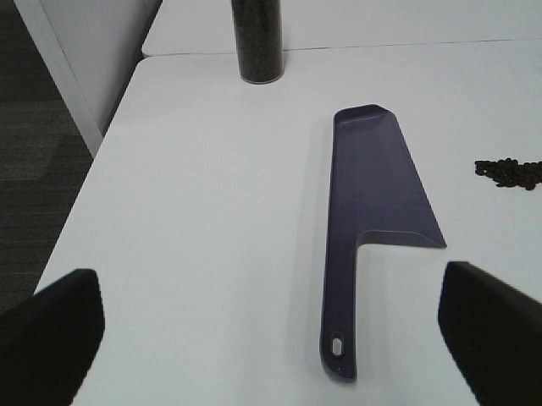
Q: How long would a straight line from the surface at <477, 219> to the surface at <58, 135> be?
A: 70.1 in
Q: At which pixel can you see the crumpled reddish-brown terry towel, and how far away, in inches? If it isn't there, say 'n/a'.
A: n/a
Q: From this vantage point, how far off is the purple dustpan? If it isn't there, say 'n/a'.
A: 17.3 in
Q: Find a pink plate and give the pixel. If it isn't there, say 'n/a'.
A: n/a
